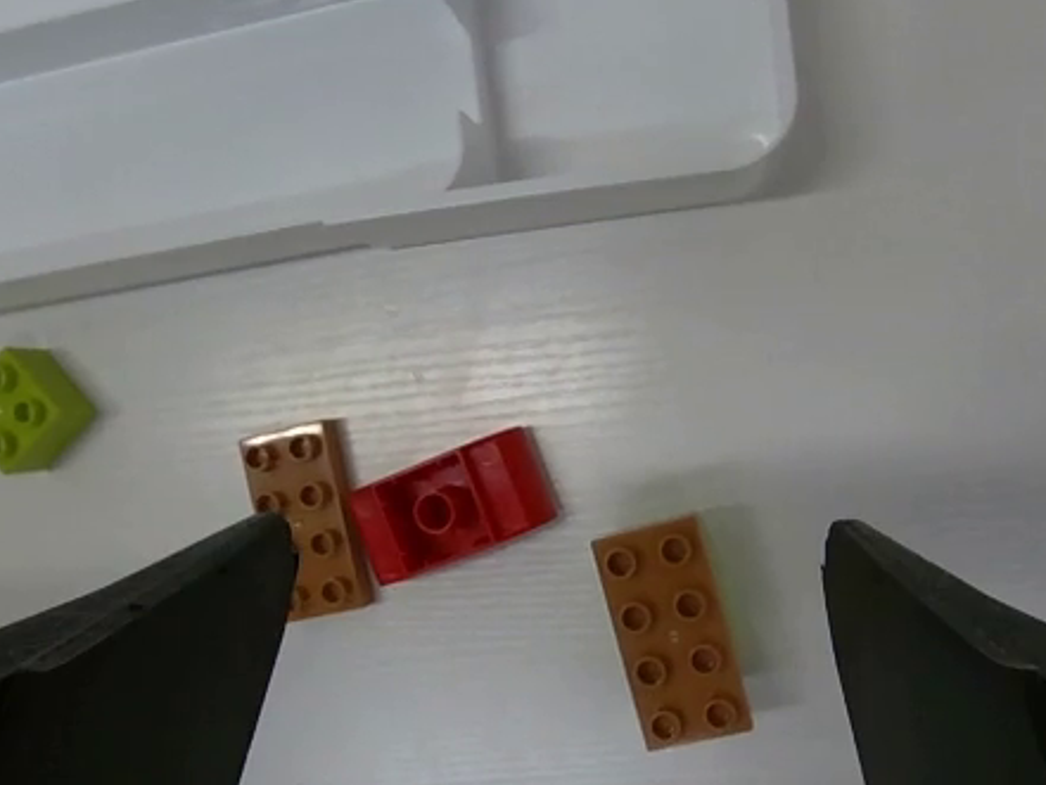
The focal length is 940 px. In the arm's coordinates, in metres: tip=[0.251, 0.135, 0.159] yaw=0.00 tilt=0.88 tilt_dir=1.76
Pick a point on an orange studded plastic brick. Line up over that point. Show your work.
Orange studded plastic brick: pixel (655, 570)
Where the gripper would land: (676, 475)
Offset right in the image ≈ -0.001 m
Offset up in the image ≈ -0.025 m
Image right, in the arm's axes = (cos(yaw), sin(yaw)) = (cos(0.00), sin(0.00)) = (1.000, 0.000)
Image up, in the arm's axes = (-sin(yaw), cos(yaw)) = (0.000, 1.000)
Move = offset right × image right + offset up × image up = -0.001 × (1.000, 0.000) + (-0.025) × (0.000, 1.000) = (-0.001, -0.025) m
Target = tip + move = (0.251, 0.135) + (-0.001, -0.025) = (0.250, 0.110) m
Length of the move = √((-0.001)² + (-0.025)²) = 0.025 m
Already lined up (within 0.02 m)? 0.025 ≥ 0.02, so no
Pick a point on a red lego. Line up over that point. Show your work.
Red lego: pixel (477, 496)
Where the gripper would land: (676, 475)
Offset right in the image ≈ -0.056 m
Offset up in the image ≈ -0.006 m
Image right, in the arm's axes = (cos(yaw), sin(yaw)) = (cos(0.00), sin(0.00)) = (1.000, 0.000)
Image up, in the arm's axes = (-sin(yaw), cos(yaw)) = (0.000, 1.000)
Move = offset right × image right + offset up × image up = -0.056 × (1.000, 0.000) + (-0.006) × (0.000, 1.000) = (-0.056, -0.006) m
Target = tip + move = (0.251, 0.135) + (-0.056, -0.006) = (0.195, 0.129) m
Length of the move = √((-0.056)² + (-0.006)²) = 0.056 m
Already lined up (within 0.02 m)? 0.056 ≥ 0.02, so no
